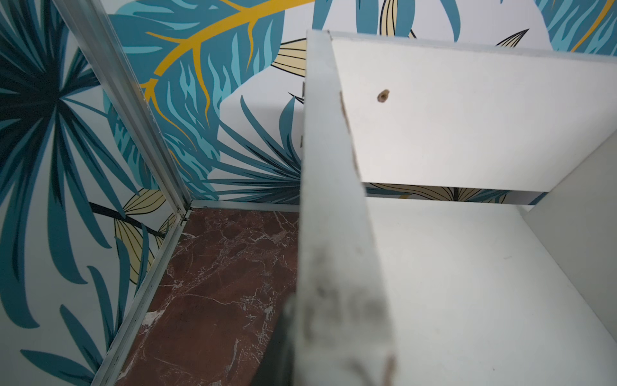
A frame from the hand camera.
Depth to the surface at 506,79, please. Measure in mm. 110
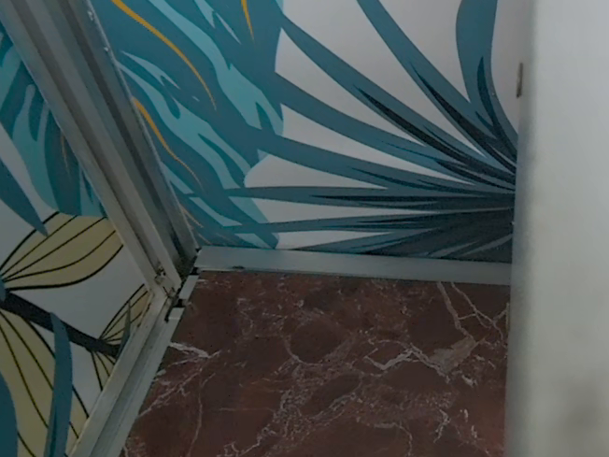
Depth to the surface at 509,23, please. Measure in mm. 368
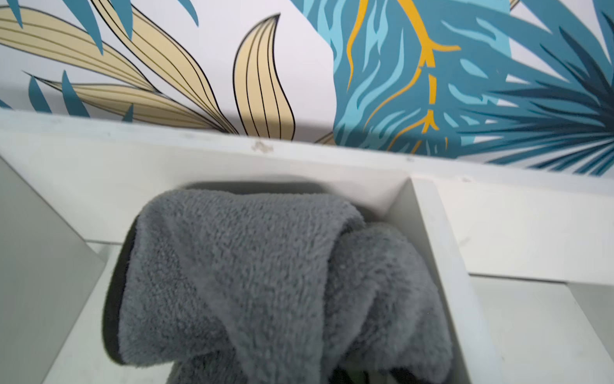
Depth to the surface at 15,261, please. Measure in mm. 121
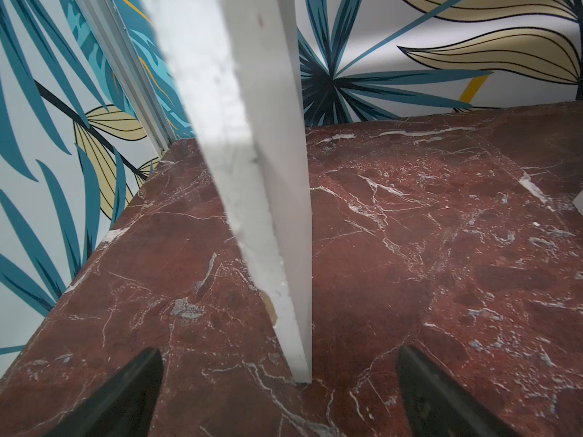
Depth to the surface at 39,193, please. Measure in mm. 265
